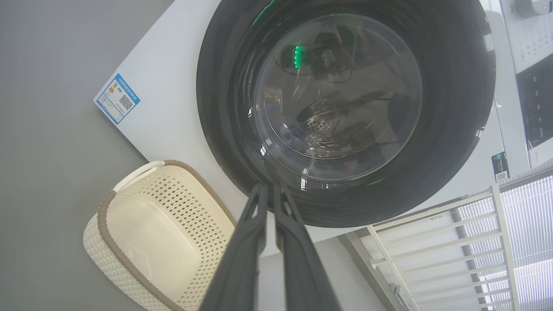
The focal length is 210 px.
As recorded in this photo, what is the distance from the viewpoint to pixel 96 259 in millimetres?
326

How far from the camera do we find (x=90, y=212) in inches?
15.54

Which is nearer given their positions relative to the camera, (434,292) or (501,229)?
(501,229)

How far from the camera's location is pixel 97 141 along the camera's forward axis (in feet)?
1.515

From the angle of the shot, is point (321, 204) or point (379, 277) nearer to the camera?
point (321, 204)

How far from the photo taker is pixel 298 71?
374mm

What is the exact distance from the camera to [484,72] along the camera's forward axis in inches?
11.42

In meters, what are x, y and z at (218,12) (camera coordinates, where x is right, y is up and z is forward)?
(-0.092, 0.240, 0.322)

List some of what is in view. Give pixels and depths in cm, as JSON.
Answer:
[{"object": "white railing", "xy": [432, 242], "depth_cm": 127.2}]

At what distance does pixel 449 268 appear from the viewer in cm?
127.7

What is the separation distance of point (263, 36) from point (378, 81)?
208mm

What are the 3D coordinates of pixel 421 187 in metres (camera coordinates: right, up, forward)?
(0.269, -0.042, 0.387)

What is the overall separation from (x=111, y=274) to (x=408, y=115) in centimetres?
55.8

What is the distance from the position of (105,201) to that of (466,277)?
1.859m

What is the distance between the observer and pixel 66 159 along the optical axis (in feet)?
1.297

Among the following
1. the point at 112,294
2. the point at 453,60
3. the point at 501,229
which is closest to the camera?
the point at 453,60

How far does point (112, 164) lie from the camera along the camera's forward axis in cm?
47.0

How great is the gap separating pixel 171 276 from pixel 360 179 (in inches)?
18.64
